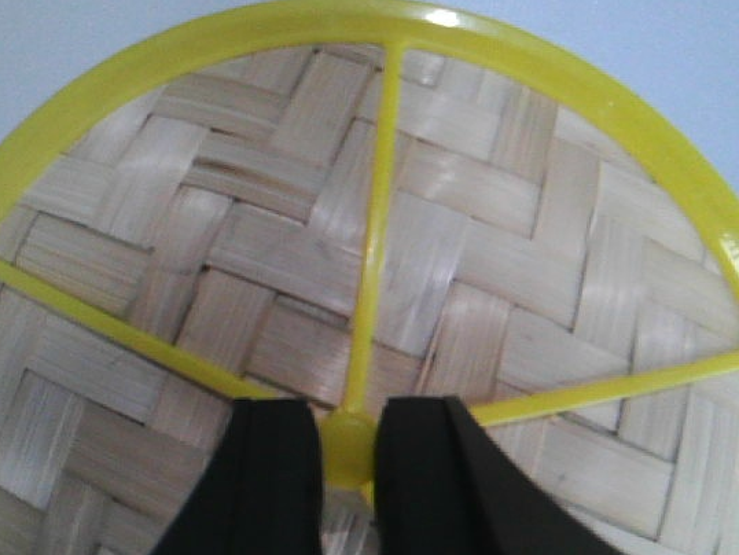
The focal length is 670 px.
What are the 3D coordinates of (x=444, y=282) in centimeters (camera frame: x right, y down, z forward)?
(1.5, 0.1, 13.8)

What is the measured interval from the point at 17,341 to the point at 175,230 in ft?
0.127

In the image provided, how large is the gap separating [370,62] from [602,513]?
106 mm

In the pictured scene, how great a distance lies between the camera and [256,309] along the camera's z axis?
0.439ft

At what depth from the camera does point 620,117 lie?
160 millimetres

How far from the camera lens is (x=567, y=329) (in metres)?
0.141

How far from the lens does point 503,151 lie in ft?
0.500

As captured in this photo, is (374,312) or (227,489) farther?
(374,312)

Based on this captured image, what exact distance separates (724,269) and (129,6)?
29.4cm

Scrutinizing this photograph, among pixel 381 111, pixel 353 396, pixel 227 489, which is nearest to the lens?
pixel 227 489

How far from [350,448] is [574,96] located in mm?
97

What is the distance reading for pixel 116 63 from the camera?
0.154 metres

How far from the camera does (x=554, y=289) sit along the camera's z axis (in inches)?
5.63

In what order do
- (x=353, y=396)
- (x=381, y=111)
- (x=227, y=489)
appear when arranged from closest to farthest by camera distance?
(x=227, y=489), (x=353, y=396), (x=381, y=111)

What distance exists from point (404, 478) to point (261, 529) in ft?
0.072

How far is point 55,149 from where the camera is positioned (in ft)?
0.488

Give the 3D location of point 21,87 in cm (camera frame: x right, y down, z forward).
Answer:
(-16.5, -9.0, 31.6)

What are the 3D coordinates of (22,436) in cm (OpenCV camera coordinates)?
(-6.8, 3.1, 13.1)

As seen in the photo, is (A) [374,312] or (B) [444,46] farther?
(B) [444,46]

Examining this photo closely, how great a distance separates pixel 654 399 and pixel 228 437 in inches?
3.45

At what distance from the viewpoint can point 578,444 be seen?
0.440 feet

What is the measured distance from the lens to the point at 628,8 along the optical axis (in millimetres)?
344
